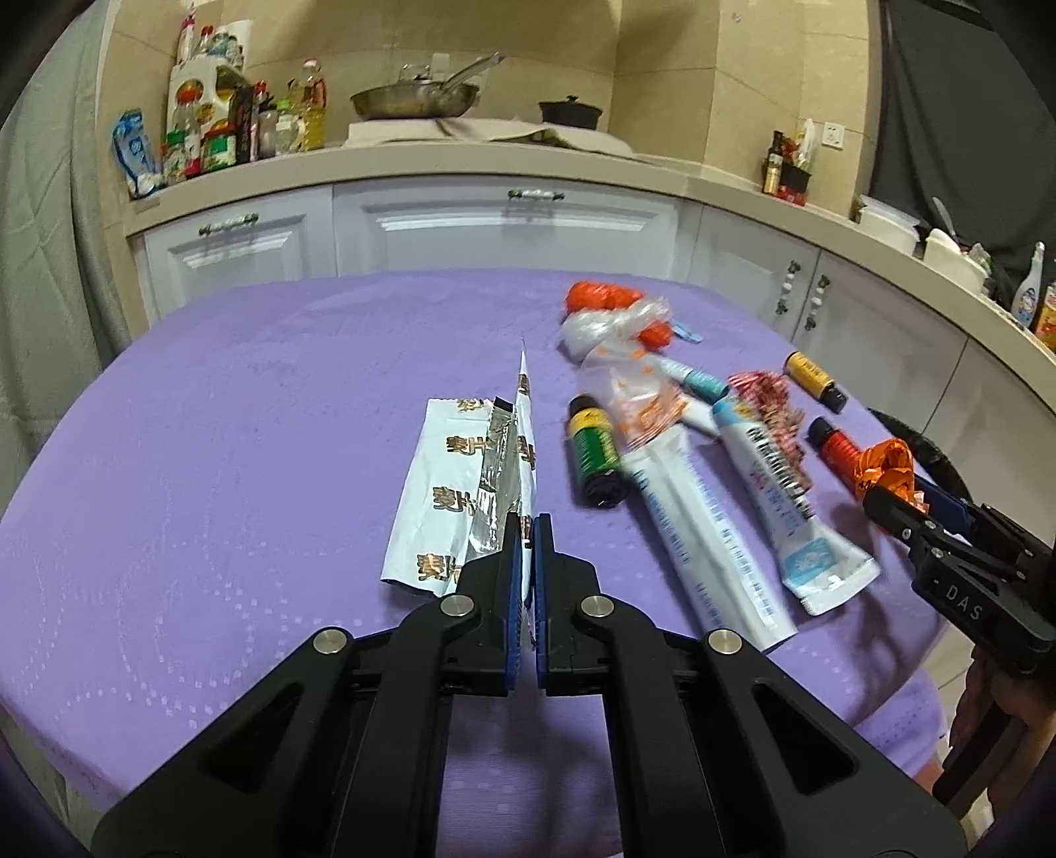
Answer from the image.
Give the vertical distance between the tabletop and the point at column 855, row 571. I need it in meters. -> 0.021
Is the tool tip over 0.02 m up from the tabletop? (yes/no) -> yes
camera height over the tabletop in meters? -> 0.143
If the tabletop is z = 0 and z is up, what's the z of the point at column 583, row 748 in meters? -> 0.000
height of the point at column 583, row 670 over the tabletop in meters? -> 0.069
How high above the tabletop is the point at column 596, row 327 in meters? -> 0.031
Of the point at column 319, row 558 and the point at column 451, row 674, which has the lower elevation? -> point at column 319, row 558
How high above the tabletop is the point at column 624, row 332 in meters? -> 0.031
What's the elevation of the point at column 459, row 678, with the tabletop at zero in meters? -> 0.066
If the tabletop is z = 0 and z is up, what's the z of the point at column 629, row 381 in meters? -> 0.030
